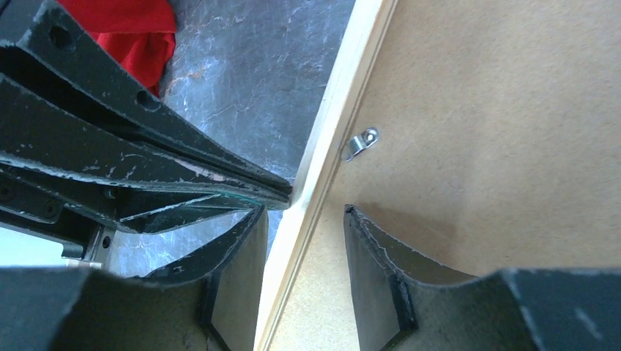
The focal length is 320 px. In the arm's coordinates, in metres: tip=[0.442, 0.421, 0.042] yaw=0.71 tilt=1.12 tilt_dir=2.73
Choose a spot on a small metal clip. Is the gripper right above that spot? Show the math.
Small metal clip: at (365, 139)
Going straight down, the gripper lands at: (330, 210)
Gap right in the image ≈ 0.022 m
Gap up in the image ≈ 0.035 m
Image right, in the arm's axes = (cos(yaw), sin(yaw)) = (cos(0.71), sin(0.71)) = (0.758, 0.652)
Image up, in the arm's axes = (-sin(yaw), cos(yaw)) = (-0.652, 0.758)
Move = gap right × image right + gap up × image up = 0.022 × (0.758, 0.652) + 0.035 × (-0.652, 0.758) = (-0.006, 0.041) m
New position = tip + move = (0.442, 0.421) + (-0.006, 0.041) = (0.436, 0.462) m
Distance to move = √((-0.006)² + 0.041²) = 0.041 m
Lined up (within 0.02 m)? 0.041 ≥ 0.02, so no
